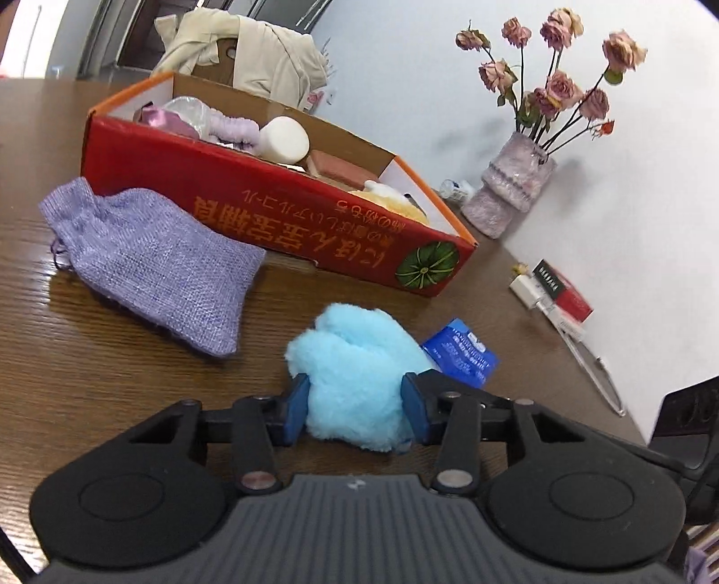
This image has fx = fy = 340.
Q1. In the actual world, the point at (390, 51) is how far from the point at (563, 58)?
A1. Roughly 902 mm.

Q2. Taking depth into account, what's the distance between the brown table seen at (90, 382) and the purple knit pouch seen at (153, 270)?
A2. 61 mm or so.

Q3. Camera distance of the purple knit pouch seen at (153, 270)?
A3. It's about 137 mm away.

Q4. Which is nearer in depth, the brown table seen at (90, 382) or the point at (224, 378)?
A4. The brown table seen at (90, 382) is nearer the lens.

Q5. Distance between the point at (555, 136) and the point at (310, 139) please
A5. Just about 502 mm.

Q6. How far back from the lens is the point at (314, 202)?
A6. It's about 216 mm away.

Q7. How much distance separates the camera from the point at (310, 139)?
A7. The camera is 391 mm from the point at (310, 139).

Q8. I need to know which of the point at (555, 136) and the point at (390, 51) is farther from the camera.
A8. The point at (390, 51) lies farther out.

